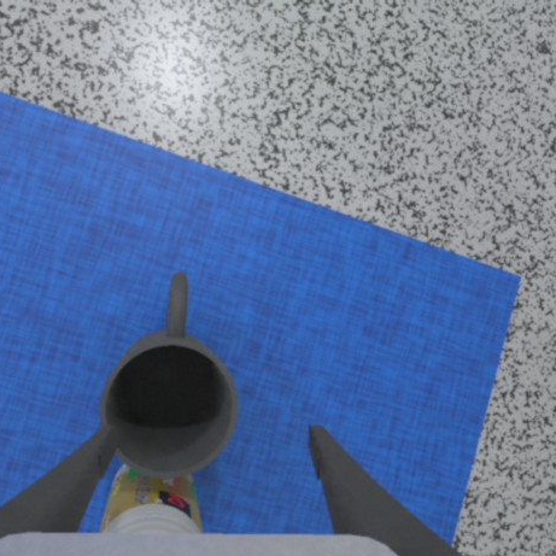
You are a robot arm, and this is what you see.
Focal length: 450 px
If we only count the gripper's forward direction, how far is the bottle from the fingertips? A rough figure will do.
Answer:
approximately 4 cm
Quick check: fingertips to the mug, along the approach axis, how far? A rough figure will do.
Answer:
approximately 13 cm
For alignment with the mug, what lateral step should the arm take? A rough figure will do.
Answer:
left 4 cm
